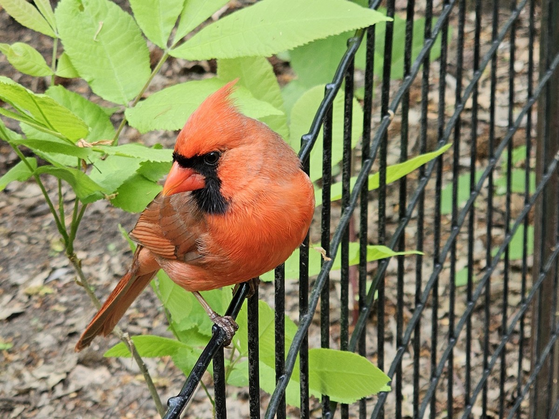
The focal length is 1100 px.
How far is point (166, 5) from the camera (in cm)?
70.6
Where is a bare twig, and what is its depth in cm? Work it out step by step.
Pixel: (119, 335)
Opposite edges: (69, 254), (164, 414)
Size in pixels = sqrt((164 - 69)^2 + (414 - 254)^2) = 186 px
True size ≈ 12.0 cm
Distance from the camera = focal length * true size / size in pixels = 1100 * 12.0 / 186 = 71.0 cm
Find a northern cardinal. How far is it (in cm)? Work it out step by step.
Pixel: (216, 212)
Opposite edges: (80, 349), (276, 134)
Size in pixels = sqrt((276 - 80)^2 + (349 - 134)^2) = 291 px
True size ≈ 19.3 cm
Distance from the camera = focal length * true size / size in pixels = 1100 * 19.3 / 291 = 73.0 cm
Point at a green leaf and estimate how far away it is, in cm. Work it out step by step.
Pixel: (186, 103)
Opposite edges: (125, 112), (280, 111)
Size in pixels = sqrt((280 - 125)^2 + (112 - 111)^2) = 155 px
True size ≈ 9.5 cm
Distance from the camera = focal length * true size / size in pixels = 1100 * 9.5 / 155 = 67.4 cm
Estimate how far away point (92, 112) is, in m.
0.702
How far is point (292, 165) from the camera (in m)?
0.728
